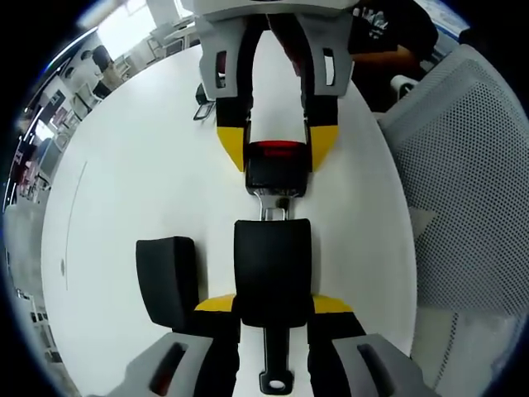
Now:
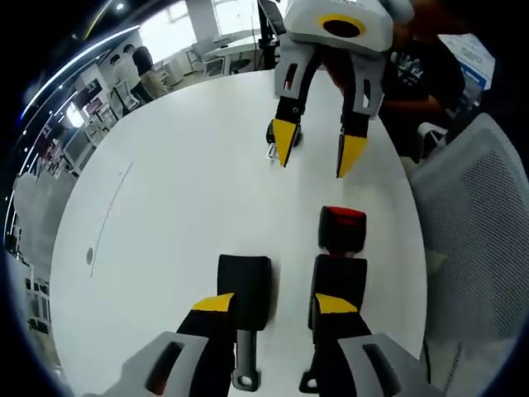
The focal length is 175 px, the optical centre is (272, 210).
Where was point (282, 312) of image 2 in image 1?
hidden
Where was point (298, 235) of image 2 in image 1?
[229, 205]
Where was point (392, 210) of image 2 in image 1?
[359, 161]
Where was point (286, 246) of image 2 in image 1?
[215, 221]
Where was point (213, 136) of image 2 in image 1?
[151, 114]
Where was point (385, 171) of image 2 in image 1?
[346, 116]
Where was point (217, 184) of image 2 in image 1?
[148, 162]
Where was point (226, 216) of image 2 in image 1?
[154, 195]
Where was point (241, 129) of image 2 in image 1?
[177, 99]
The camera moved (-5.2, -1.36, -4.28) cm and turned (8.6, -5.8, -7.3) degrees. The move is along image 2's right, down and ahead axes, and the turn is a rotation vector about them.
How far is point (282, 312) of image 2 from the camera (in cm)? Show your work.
Same point in image 1: hidden, so can't triangulate
Depth by eye ≈ 15.8 cm
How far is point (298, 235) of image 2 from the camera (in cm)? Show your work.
Same point in image 1: (229, 205)
Lens distortion: small
Without the rotation = (229, 205) rotated by (-8.6, 5.8, 7.3) degrees = (247, 227)
Parallax in x = 247 - 298 = -51 px
Pixels from centre = 247 - 272 = -25 px
Depth = (focal length · move right - pixels from centre · move ahead) / parallax = (175 · (-5.2) - (-25) · (-4.28)) / (-51) = (-910 - 107) / (-51) = -1017 / (-51) = 19.9 cm
